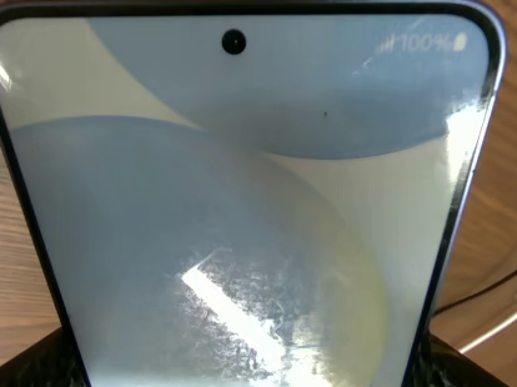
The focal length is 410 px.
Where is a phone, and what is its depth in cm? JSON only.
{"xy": [240, 134], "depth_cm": 6.2}
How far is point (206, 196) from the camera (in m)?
0.067
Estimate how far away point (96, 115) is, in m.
0.060
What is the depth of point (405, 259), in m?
0.073
